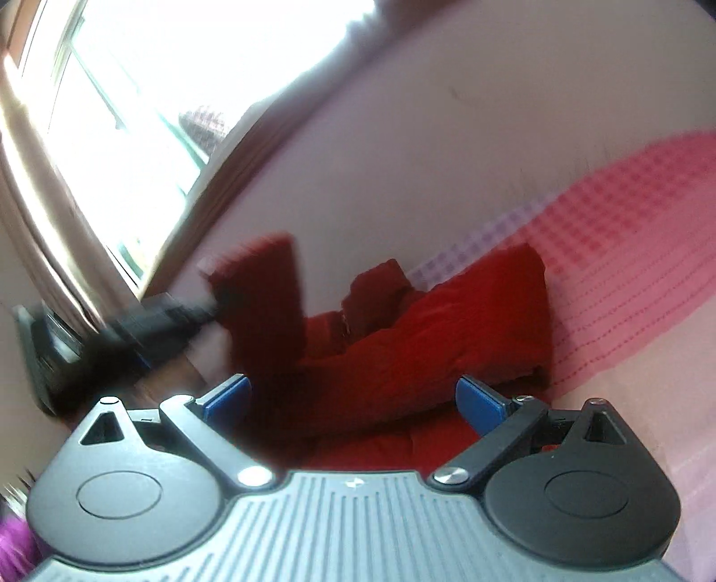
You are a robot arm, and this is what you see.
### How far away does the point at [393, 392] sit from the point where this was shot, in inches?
In this image, the depth of the point at [393, 392] is roughly 10.9 inches.

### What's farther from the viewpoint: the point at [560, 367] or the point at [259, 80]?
Between the point at [259, 80] and the point at [560, 367], the one that lies farther from the camera is the point at [259, 80].

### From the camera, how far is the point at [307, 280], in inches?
The point at [307, 280] lies at roughly 23.9 inches from the camera.

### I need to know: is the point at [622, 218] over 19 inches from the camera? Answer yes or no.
no

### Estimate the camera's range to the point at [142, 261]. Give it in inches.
The distance from the camera to the point at [142, 261] is 34.0 inches.

